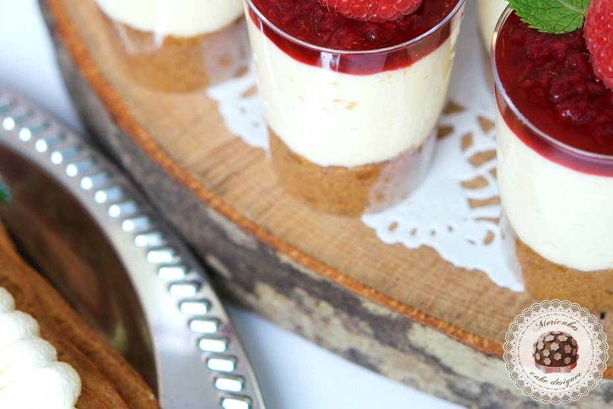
I'd like to know the distance between the spot at pixel column 253, row 277 and the white cheesecake mousse layer located at column 350, row 104. In cm, please. Reply in plain English. A string stretched from the spot at pixel column 253, row 277 to the white cheesecake mousse layer located at column 350, row 104 would measure 7.5 cm.
does the camera sit more than 50 cm from the white cheesecake mousse layer located at column 350, row 104 no
Is the spot at pixel column 363, row 188 nearer than 60 cm to the camera or not? yes
